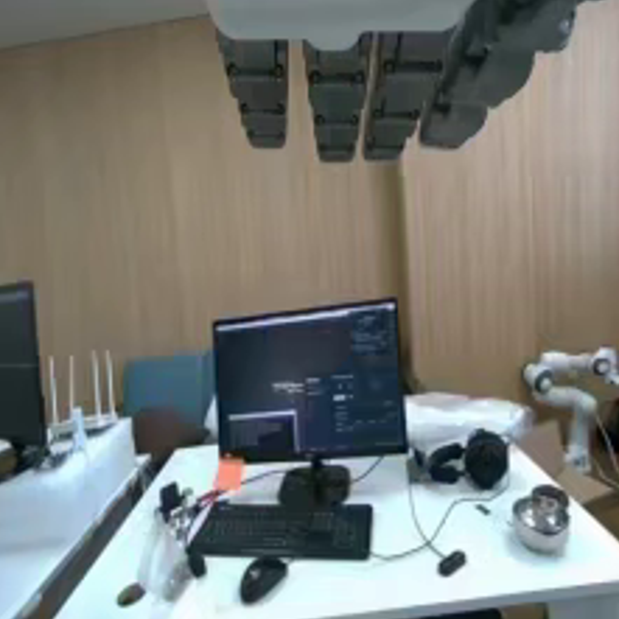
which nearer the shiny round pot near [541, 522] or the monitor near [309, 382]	shiny round pot
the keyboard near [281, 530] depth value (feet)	3.1
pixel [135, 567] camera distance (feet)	3.0
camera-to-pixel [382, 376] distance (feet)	3.5
